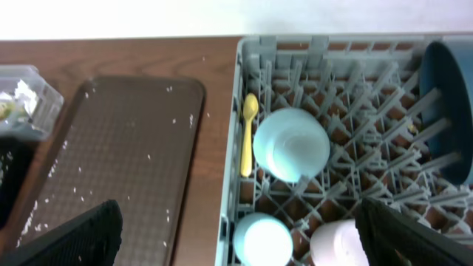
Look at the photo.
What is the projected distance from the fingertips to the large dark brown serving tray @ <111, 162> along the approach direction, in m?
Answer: 0.330
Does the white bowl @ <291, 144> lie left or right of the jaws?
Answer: right
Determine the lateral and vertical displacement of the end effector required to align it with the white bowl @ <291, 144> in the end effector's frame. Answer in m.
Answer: 0.080 right, 0.088 down
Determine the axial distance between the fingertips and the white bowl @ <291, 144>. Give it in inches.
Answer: 9.2
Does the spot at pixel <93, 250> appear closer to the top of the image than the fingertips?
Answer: no
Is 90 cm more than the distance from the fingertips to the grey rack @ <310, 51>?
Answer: yes
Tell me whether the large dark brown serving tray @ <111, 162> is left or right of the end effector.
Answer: left
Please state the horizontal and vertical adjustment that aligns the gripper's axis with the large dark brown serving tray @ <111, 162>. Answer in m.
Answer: 0.245 left, 0.180 down
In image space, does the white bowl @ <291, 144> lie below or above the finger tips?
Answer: above
